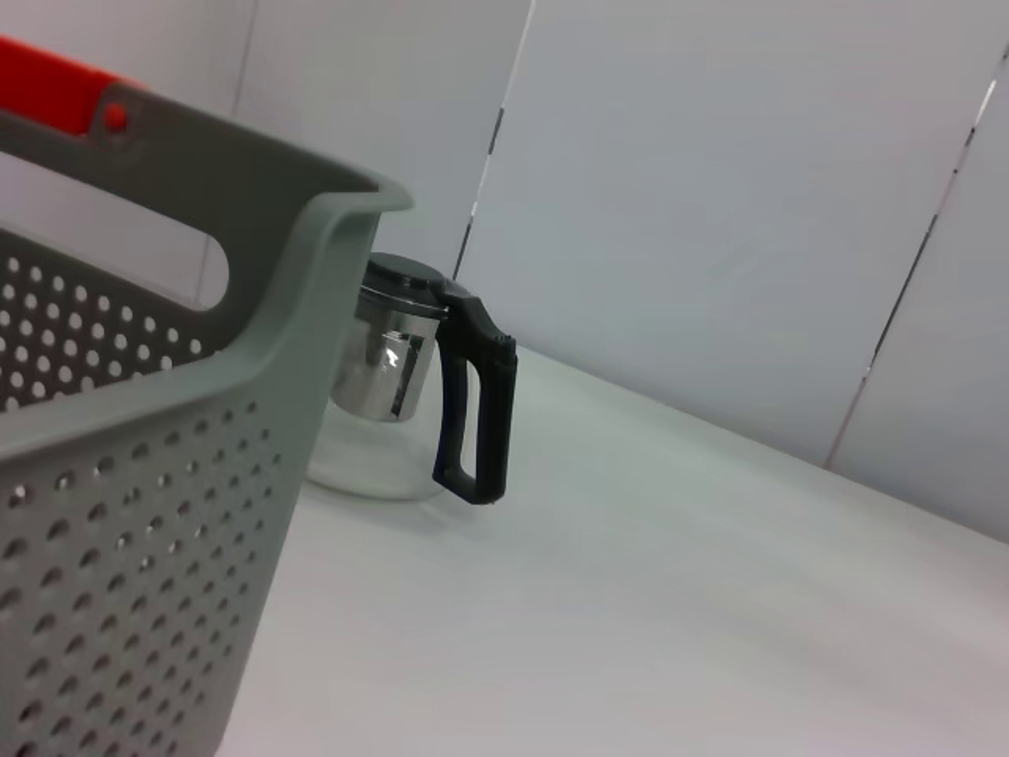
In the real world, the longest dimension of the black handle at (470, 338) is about 0.11 m.
